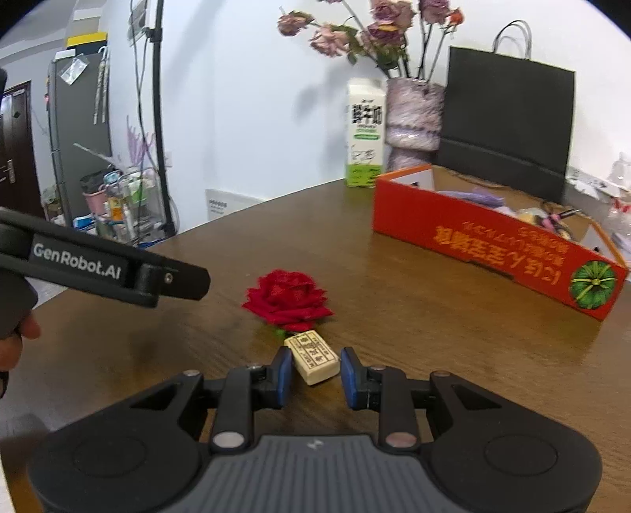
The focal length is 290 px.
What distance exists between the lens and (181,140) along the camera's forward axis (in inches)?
45.82

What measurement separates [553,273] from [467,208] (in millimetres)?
120

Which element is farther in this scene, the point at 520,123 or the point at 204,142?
the point at 204,142

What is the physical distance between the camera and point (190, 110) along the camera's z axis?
1040mm

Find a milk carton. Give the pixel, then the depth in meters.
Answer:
(365, 134), 0.515 meters

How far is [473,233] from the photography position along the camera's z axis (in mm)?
281

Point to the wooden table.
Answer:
(394, 300)

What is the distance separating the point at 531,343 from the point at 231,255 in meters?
0.31

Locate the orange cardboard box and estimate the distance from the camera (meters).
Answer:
[485,245], 0.278 meters

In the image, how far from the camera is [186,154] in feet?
3.88

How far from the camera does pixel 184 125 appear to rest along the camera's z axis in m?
1.11

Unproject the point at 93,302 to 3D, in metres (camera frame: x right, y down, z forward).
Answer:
(-0.221, 0.018, 0.228)

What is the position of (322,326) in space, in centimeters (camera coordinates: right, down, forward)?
(0.4, 3.1, 21.4)

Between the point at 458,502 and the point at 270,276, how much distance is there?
185 mm

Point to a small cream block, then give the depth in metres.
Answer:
(314,357), 0.150 metres

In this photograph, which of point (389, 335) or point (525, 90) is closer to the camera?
point (389, 335)

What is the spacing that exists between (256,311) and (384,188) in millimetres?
223

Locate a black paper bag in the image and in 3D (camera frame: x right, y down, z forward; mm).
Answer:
[509,126], at (337, -275, 375)

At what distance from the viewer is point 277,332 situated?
0.20 meters

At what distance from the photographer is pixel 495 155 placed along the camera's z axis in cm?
41.6

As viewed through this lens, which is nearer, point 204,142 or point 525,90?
point 525,90

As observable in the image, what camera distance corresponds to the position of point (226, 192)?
1.09 metres
